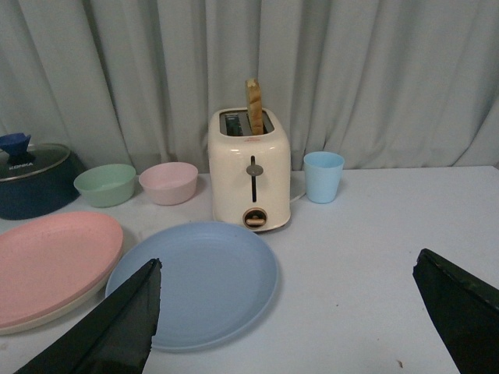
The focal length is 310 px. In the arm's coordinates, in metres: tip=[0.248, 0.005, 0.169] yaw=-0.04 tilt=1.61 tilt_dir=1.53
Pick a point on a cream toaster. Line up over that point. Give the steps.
Cream toaster: at (250, 165)
Going straight down, the gripper lands: below the image
Offset right in the image ≈ -0.013 m
Offset up in the image ≈ 0.338 m
Image right, in the arm's axes = (cos(yaw), sin(yaw)) = (cos(-0.04), sin(-0.04)) = (0.999, -0.040)
Image up, in the arm's axes = (-sin(yaw), cos(yaw)) = (0.040, 0.999)
Move = offset right × image right + offset up × image up = -0.013 × (0.999, -0.040) + 0.338 × (0.040, 0.999) = (0.001, 0.338) m
Goal = tip + move = (0.248, 0.005) + (0.001, 0.338) = (0.249, 0.343) m
Length of the move = √(0.001² + 0.338²) = 0.338 m
Lined up before the move (within 0.02 m)? 0.338 ≥ 0.02, so no
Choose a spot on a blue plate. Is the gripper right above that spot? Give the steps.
Blue plate: at (219, 269)
Going straight down, the gripper lands: below the image
Offset right in the image ≈ -0.062 m
Offset up in the image ≈ 0.273 m
Image right, in the arm's axes = (cos(yaw), sin(yaw)) = (cos(-0.04), sin(-0.04)) = (0.999, -0.040)
Image up, in the arm's axes = (-sin(yaw), cos(yaw)) = (0.040, 0.999)
Move = offset right × image right + offset up × image up = -0.062 × (0.999, -0.040) + 0.273 × (0.040, 0.999) = (-0.051, 0.275) m
Goal = tip + move = (0.248, 0.005) + (-0.051, 0.275) = (0.197, 0.280) m
Length of the move = √((-0.051)² + 0.275²) = 0.280 m
Lined up (within 0.02 m)? 0.280 ≥ 0.02, so no
